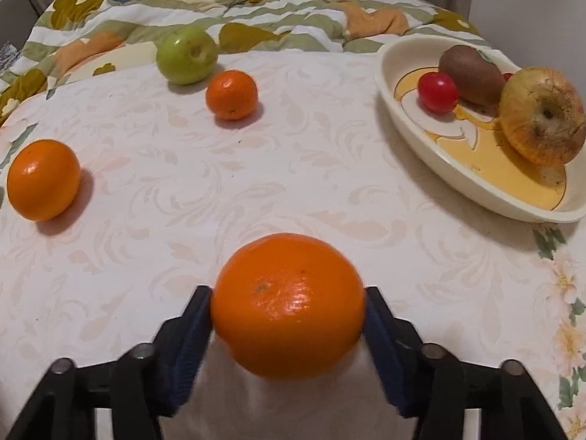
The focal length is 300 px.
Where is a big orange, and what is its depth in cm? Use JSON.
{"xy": [288, 299], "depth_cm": 9.1}
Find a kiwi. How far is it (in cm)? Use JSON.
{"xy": [478, 79], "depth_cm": 17.3}
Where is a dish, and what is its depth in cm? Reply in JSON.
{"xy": [465, 147], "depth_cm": 17.4}
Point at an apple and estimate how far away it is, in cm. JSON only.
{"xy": [187, 53], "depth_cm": 19.8}
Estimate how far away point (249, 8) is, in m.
0.78
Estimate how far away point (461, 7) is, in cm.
86.1
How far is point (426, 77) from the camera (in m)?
0.18
